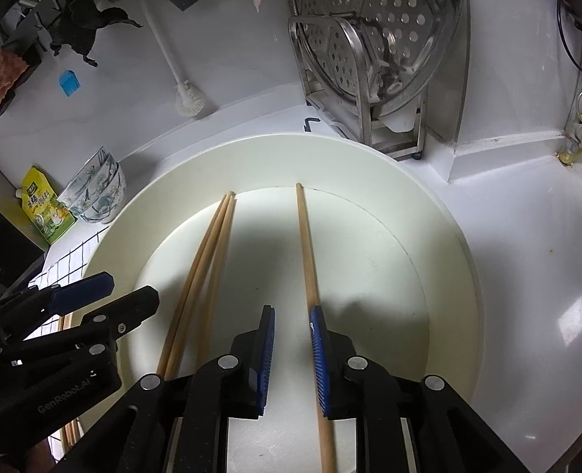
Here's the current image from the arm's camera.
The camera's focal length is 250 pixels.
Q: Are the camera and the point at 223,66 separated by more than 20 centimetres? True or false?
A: True.
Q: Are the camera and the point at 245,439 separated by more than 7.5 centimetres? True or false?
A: True.
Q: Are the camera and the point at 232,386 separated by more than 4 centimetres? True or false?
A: True.
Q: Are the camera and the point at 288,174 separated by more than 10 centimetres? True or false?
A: True.
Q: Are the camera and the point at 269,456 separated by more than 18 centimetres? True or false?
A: False.
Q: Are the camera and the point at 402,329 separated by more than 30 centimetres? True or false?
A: False.
